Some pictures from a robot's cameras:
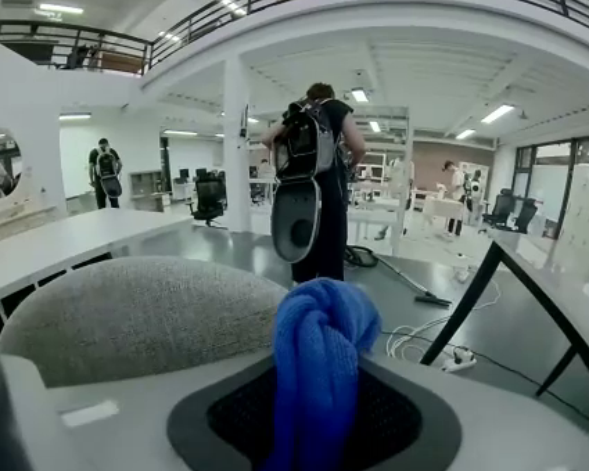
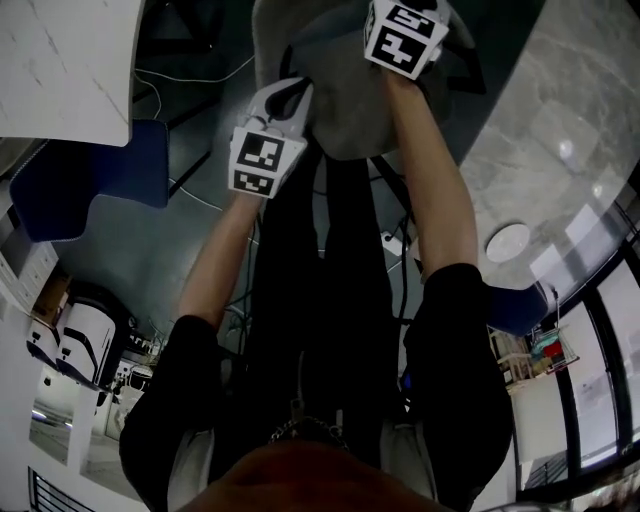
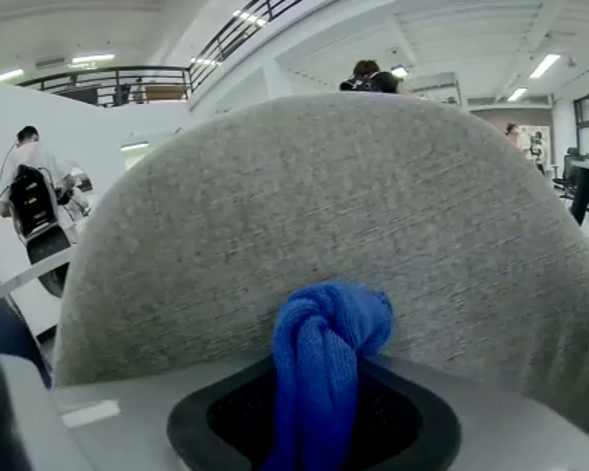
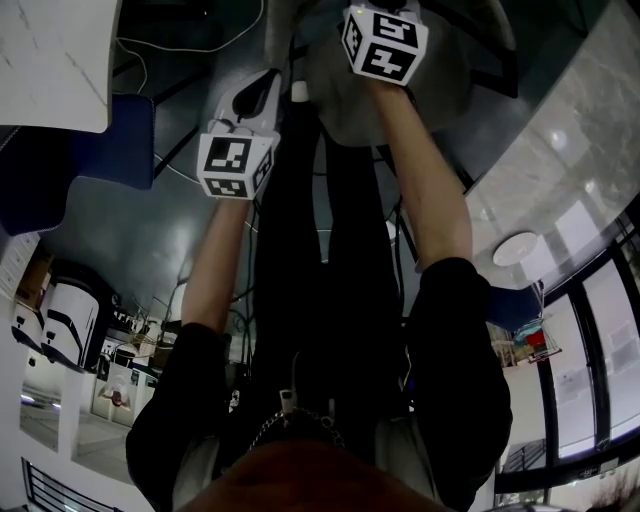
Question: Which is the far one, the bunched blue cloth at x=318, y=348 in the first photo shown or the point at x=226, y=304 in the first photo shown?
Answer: point at x=226, y=304 in the first photo shown

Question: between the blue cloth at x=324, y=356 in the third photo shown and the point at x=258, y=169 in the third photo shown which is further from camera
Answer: point at x=258, y=169 in the third photo shown

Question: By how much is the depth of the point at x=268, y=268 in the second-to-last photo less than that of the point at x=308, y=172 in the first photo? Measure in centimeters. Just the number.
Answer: 93

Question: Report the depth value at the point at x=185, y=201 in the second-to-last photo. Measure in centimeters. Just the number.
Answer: 9

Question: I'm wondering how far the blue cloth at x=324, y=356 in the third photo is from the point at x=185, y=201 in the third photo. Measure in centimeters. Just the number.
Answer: 9

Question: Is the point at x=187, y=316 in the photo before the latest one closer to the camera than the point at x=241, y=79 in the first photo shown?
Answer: Yes

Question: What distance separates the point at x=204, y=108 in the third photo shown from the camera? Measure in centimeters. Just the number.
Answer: 361

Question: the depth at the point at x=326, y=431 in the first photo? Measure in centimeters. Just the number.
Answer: 7

